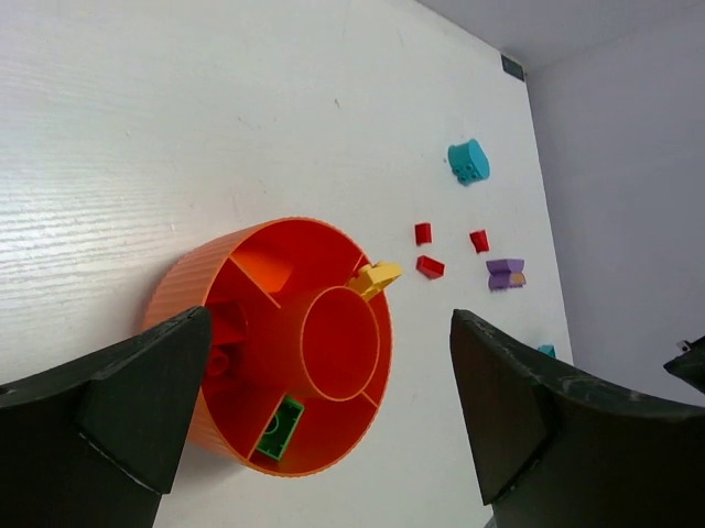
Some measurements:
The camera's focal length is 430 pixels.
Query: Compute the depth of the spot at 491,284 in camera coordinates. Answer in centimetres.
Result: Its depth is about 64 centimetres.
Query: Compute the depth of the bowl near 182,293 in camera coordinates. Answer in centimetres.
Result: Its depth is about 22 centimetres.
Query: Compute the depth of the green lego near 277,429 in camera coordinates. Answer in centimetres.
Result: Its depth is about 25 centimetres.
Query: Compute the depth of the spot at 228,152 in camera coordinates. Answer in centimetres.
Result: Its depth is about 34 centimetres.
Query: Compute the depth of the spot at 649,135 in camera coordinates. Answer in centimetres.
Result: Its depth is about 79 centimetres.
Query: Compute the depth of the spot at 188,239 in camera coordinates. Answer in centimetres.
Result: Its depth is about 31 centimetres.
